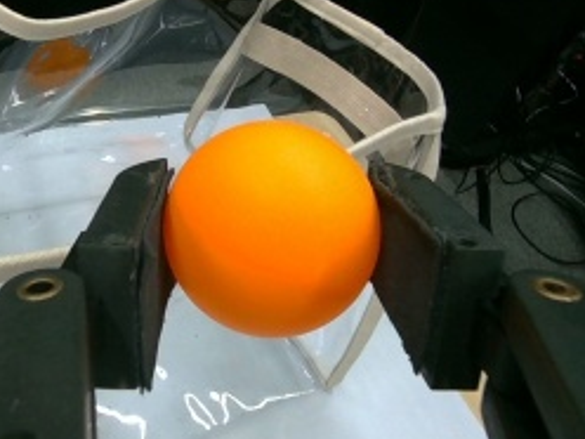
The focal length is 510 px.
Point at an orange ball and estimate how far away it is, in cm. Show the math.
Position in the image: (272, 208)
Edges: (271, 121), (271, 336)
Size in the image = 336 - 121 = 215 px
Actual size ~ 4.0 cm
Depth = focal length * actual size / size in the image = 510 * 4.0 / 215 = 9.5 cm
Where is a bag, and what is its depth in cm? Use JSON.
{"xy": [3, 79], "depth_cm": 28.3}
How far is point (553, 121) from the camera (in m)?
1.72
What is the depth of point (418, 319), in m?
0.08
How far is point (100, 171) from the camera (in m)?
0.43
